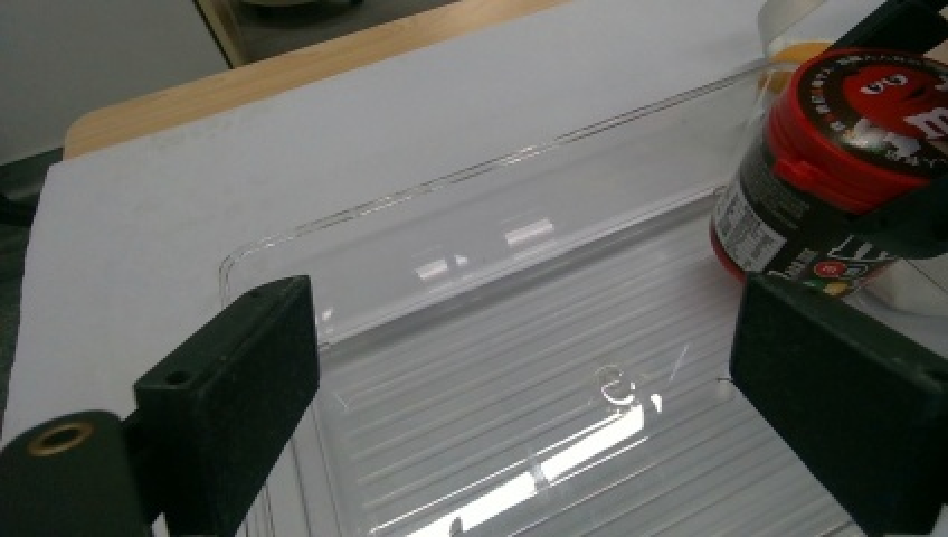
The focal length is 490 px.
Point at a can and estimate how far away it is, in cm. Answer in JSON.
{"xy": [848, 151], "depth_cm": 14.4}
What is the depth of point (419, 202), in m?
0.29
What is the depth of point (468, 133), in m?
0.33
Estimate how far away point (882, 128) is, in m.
0.14
